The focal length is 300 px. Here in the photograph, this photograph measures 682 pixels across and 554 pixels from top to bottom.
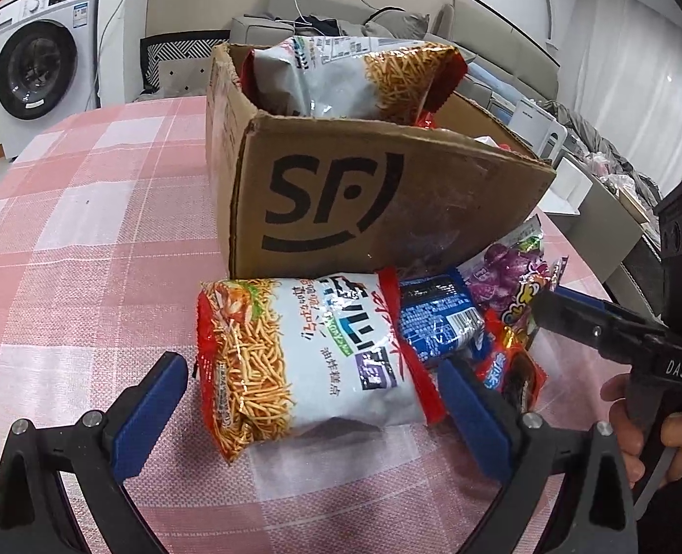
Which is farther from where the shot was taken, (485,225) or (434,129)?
(485,225)

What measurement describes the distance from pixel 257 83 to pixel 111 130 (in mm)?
287

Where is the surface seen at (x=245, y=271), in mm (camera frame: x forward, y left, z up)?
(128, 42, 2)

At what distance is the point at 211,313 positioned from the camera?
11.5 cm

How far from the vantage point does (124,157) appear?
0.693 ft

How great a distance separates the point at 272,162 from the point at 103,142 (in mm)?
280

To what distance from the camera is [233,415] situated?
3.51 inches

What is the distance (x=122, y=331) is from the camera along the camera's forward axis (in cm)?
12.1

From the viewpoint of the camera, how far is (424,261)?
174 mm

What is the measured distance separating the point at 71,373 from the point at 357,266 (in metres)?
0.159

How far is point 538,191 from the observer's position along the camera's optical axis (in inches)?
6.48

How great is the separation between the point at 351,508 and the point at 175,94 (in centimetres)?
193.0

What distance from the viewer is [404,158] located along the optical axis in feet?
0.351

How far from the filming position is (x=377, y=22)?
1177mm

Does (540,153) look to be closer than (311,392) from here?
No

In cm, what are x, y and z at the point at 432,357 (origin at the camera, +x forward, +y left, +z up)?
(13.5, -4.4, -3.8)

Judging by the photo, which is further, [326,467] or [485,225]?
[485,225]

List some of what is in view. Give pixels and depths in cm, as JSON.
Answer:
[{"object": "pink checked tablecloth", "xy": [77, 235], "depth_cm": 14.4}, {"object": "cardboard box", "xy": [370, 196], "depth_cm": 11.8}]
